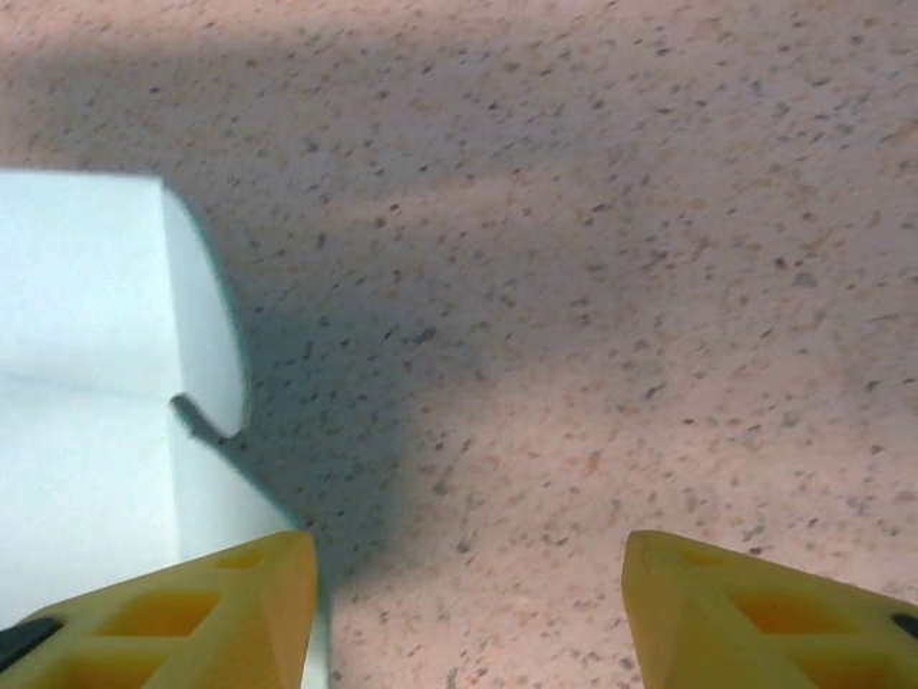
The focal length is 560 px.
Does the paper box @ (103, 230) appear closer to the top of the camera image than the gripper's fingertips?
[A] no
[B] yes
B
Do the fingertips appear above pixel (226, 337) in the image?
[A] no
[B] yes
A
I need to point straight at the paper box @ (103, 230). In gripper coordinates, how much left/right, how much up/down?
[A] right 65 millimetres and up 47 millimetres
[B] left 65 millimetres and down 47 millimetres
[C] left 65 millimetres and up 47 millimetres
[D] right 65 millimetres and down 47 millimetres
C
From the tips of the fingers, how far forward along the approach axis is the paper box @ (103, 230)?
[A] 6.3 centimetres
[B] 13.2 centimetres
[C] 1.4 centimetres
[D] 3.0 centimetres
D
